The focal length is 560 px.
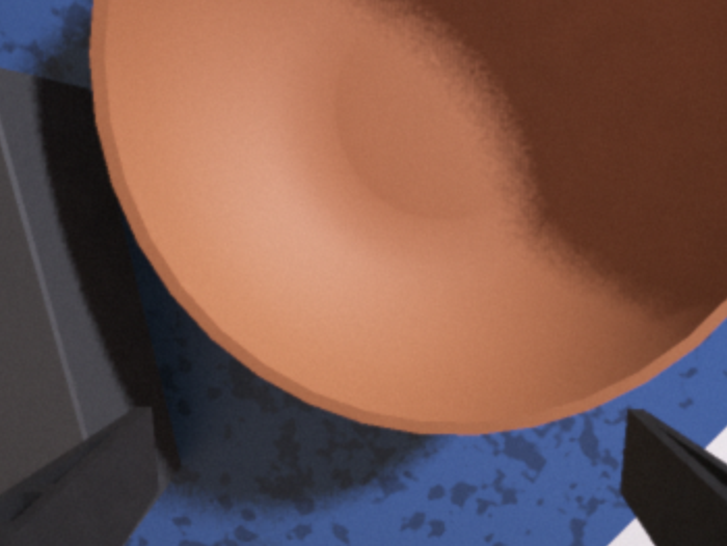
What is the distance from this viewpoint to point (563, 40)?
0.144m

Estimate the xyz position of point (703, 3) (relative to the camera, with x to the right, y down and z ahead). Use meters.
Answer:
(0.076, -0.061, 0.124)

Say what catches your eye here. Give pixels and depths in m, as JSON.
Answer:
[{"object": "bowl", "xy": [466, 79], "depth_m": 0.147}]

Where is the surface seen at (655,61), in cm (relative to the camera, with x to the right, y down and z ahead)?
(7.1, -5.2, 13.5)

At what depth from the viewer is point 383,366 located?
138 millimetres

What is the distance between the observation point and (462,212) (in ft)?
0.506

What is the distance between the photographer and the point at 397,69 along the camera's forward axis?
14.8cm

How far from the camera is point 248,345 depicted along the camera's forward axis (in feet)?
0.412

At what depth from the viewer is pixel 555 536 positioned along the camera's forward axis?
0.576ft

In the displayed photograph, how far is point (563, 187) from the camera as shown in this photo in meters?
0.150

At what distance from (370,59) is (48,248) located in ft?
0.296

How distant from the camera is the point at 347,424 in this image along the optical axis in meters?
0.173
